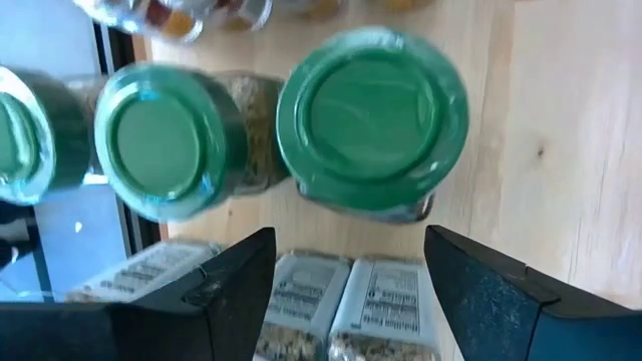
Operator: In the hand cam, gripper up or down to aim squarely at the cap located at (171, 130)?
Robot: up
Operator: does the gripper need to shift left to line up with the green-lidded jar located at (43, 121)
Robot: yes
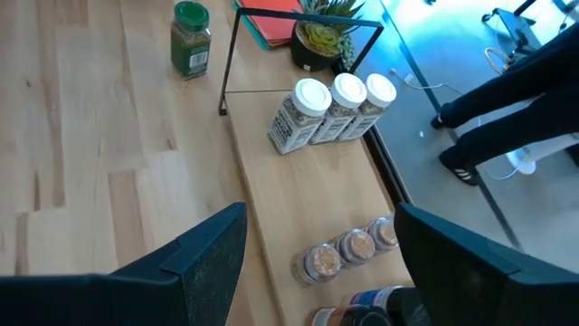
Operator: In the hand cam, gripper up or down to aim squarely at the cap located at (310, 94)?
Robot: up
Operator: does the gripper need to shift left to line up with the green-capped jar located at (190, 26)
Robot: yes
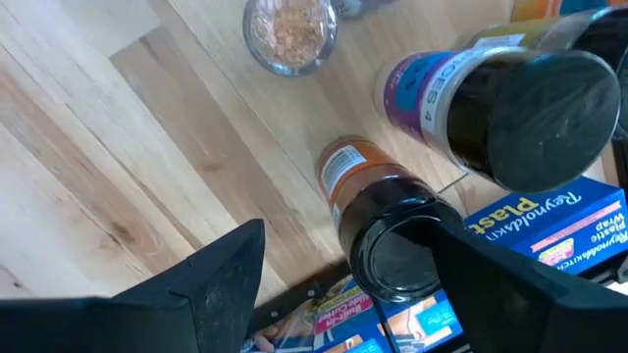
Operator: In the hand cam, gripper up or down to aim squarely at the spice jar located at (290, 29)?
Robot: up
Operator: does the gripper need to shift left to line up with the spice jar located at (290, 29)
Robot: yes
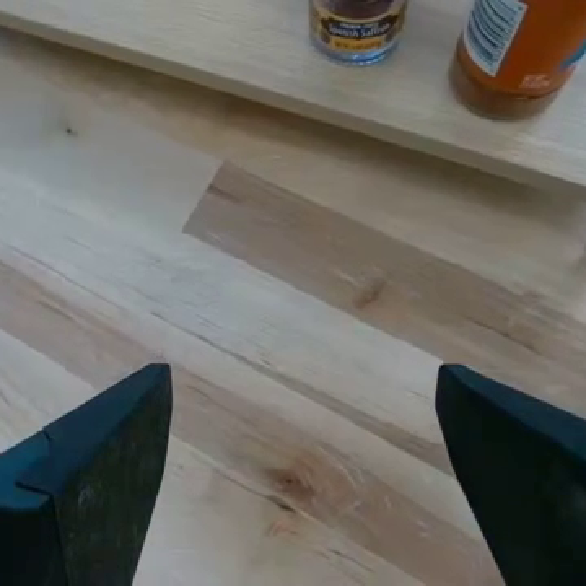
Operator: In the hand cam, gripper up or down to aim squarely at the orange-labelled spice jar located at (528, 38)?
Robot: up
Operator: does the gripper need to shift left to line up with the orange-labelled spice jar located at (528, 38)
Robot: no
